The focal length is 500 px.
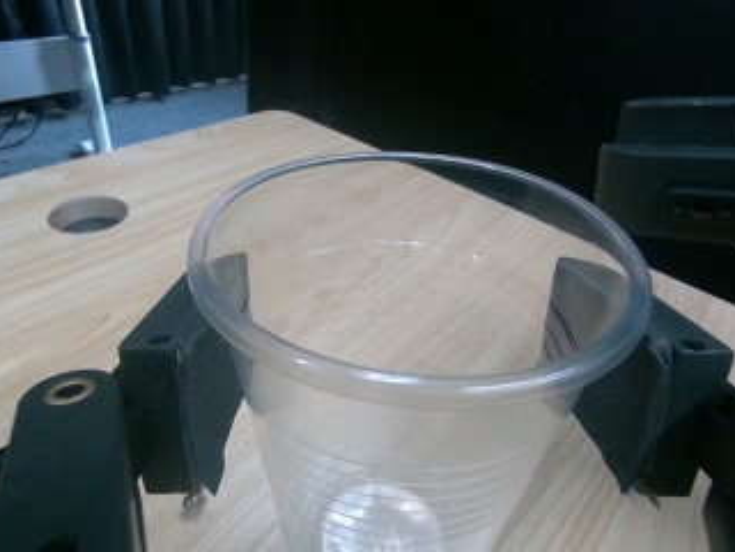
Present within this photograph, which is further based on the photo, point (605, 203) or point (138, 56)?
point (138, 56)

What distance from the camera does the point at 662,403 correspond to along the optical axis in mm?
71

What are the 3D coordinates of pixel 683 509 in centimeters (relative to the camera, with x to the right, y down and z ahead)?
(13.1, 9.7, 20.9)

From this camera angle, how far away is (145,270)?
293mm

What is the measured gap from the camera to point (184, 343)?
2.78 inches

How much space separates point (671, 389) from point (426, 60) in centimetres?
128.1

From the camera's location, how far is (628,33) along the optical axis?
94.2cm

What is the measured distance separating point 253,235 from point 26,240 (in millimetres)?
280

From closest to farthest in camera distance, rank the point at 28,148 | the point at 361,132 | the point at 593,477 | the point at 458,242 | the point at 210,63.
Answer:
the point at 458,242 < the point at 593,477 < the point at 361,132 < the point at 28,148 < the point at 210,63

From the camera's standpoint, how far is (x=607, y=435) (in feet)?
0.276

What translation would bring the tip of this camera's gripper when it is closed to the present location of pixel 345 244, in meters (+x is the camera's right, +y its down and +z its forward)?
(-0.012, -0.015, 0.013)

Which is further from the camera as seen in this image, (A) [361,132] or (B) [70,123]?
(B) [70,123]

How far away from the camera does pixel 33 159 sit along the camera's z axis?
160.5cm

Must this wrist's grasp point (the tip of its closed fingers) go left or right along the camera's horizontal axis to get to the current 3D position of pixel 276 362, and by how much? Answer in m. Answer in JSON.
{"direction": "left", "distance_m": 0.017}

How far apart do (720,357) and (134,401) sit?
0.083m

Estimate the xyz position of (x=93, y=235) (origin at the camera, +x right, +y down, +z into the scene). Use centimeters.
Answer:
(-17.7, -2.6, 31.4)

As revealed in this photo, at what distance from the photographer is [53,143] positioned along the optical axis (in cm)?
170.5

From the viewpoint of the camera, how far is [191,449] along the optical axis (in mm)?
74

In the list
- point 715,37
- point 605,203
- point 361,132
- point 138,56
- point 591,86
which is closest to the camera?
point 605,203

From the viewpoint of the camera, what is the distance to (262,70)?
135.4 centimetres

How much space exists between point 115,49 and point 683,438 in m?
2.365

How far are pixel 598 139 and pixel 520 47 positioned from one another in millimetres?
258

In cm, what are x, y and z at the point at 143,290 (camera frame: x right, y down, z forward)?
(-12.7, 0.8, 27.8)

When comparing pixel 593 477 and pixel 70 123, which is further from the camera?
pixel 70 123

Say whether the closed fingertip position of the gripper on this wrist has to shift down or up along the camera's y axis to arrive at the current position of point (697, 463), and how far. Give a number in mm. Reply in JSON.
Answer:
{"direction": "down", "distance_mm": 20}

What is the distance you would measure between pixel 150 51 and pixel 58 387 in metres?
2.365

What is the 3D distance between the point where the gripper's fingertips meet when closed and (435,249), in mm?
23
